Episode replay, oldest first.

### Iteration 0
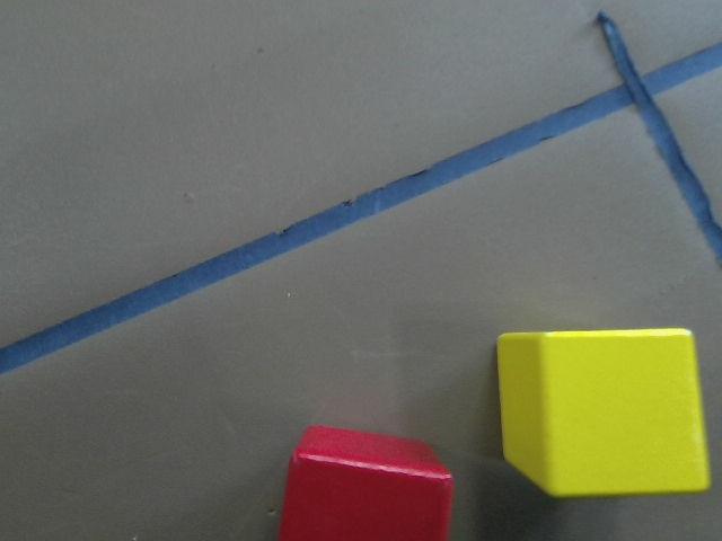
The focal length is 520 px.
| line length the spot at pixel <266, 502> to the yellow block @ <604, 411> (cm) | 13 |
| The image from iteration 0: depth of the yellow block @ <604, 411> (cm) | 16 |

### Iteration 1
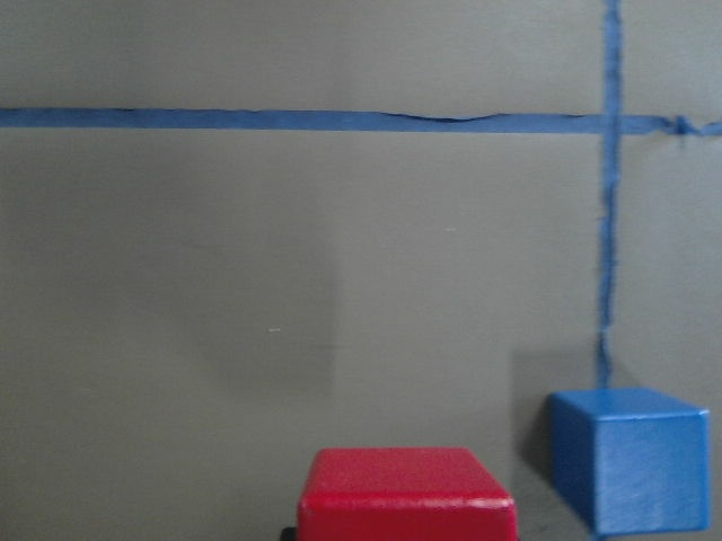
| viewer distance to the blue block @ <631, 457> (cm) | 21 |
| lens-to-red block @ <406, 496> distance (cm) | 13 |
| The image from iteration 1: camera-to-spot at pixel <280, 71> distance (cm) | 26 |

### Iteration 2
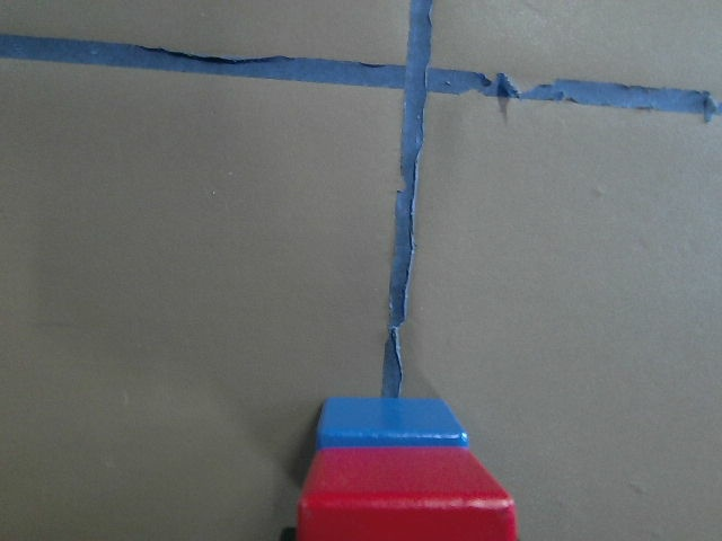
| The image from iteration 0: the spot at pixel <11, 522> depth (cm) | 20 |
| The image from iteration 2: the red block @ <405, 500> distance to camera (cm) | 13 |
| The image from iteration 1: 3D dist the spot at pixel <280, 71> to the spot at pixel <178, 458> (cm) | 20 |
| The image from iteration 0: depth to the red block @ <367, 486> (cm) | 16 |
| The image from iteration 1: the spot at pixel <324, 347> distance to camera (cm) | 26 |
